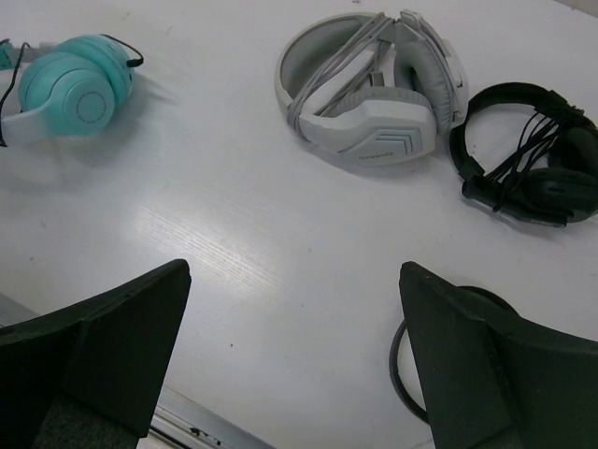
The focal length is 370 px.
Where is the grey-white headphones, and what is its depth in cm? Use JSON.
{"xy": [377, 125], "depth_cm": 36.8}
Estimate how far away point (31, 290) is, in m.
0.39
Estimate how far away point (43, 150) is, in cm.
43.8
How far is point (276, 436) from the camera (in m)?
0.36
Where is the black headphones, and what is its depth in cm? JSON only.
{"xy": [557, 195], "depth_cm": 37.8}
